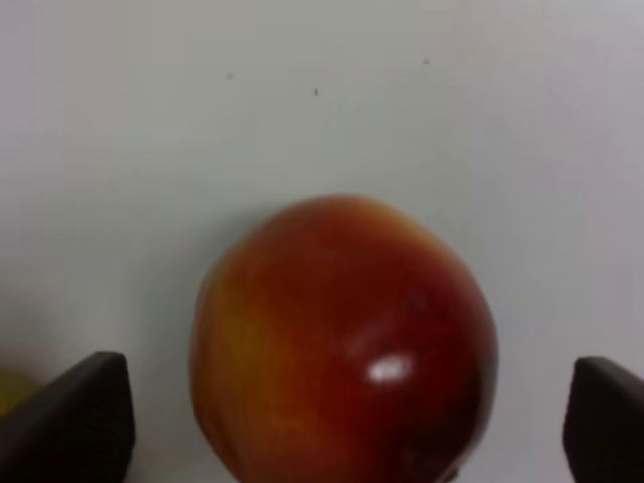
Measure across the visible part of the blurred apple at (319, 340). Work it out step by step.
Real span ~ 6.1 cm
Edges: (195, 340), (494, 340)
Span in pixels = 494 - 195 = 299 px
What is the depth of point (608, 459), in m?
0.107
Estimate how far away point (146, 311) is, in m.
0.179
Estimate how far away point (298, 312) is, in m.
0.111
